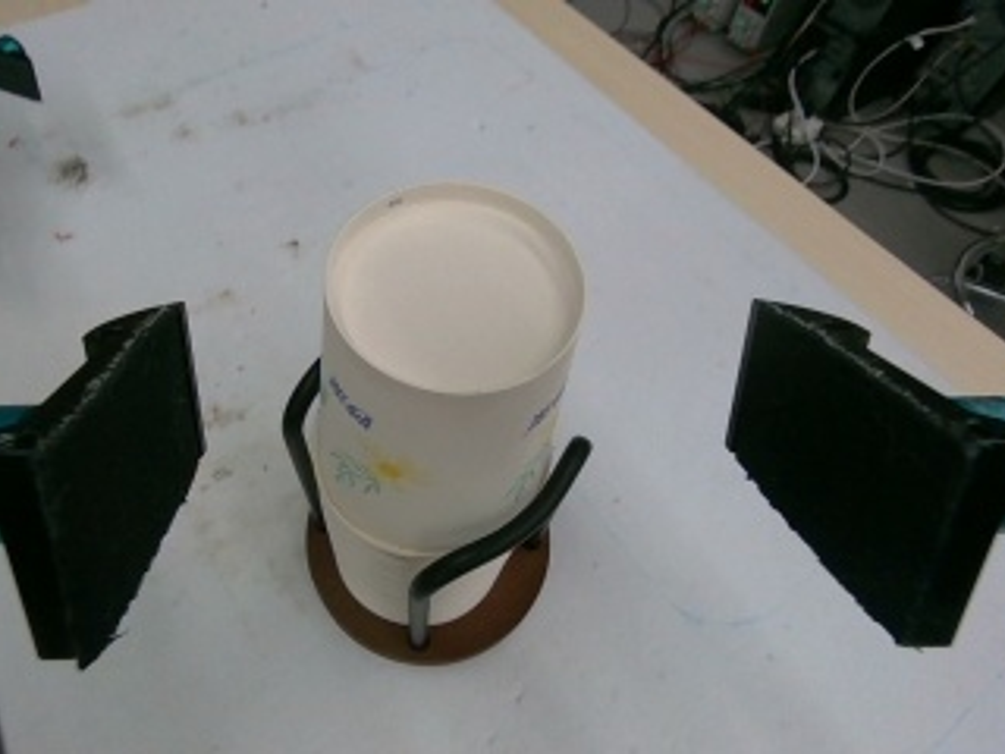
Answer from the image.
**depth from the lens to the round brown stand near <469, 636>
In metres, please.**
0.28 metres

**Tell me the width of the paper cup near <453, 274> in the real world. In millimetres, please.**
53 millimetres

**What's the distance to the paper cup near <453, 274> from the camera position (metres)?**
0.15 metres

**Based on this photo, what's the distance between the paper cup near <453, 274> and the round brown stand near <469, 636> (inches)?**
7 inches

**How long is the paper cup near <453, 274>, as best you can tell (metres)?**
0.09 metres

